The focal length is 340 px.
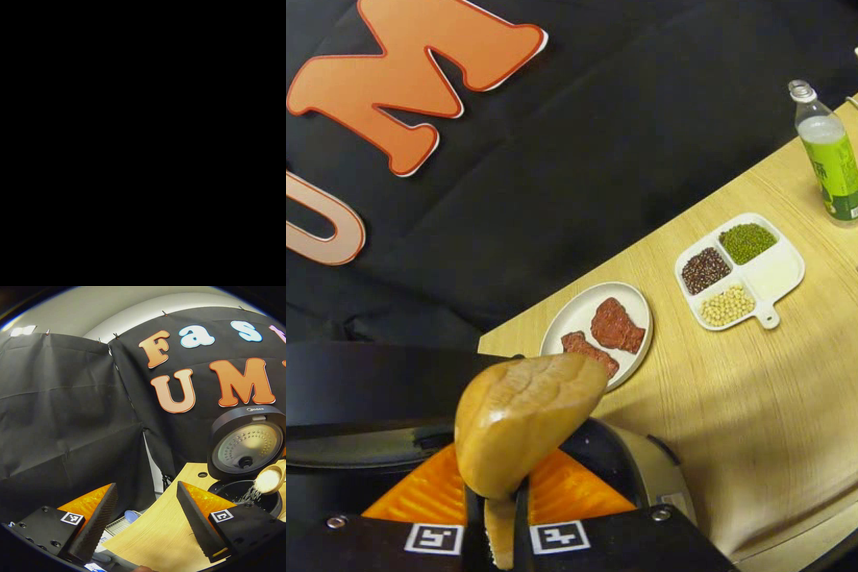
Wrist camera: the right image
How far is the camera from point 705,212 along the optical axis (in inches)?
21.23

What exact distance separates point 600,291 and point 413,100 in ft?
1.525

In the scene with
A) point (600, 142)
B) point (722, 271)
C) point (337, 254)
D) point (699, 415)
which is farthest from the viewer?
point (337, 254)

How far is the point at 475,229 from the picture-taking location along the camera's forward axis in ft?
1.955

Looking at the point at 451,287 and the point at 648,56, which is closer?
the point at 648,56

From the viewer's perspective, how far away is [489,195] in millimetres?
544

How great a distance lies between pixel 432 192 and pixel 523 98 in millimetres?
244

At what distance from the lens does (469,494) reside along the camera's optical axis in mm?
85

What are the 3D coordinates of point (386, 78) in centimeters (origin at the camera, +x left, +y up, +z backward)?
(25.3, 36.1, -35.0)

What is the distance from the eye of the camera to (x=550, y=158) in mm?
504

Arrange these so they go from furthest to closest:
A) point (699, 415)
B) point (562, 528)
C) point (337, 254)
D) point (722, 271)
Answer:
point (337, 254), point (722, 271), point (699, 415), point (562, 528)

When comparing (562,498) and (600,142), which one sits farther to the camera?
(600,142)

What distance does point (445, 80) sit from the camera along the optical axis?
37.5cm

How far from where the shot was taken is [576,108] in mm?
443

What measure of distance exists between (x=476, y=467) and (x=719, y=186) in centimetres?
62.3

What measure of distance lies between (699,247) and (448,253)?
1.527 feet

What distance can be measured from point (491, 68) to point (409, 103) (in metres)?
0.142

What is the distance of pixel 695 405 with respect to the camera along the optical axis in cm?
35.4

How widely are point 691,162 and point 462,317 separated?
2.124ft

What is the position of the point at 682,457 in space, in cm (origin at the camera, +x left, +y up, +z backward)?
(-13.7, -21.4, -31.6)

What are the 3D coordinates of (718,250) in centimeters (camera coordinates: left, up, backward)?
(-21.9, 5.6, -45.5)

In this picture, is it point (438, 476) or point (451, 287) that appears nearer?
point (438, 476)

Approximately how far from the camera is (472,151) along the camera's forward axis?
477 mm
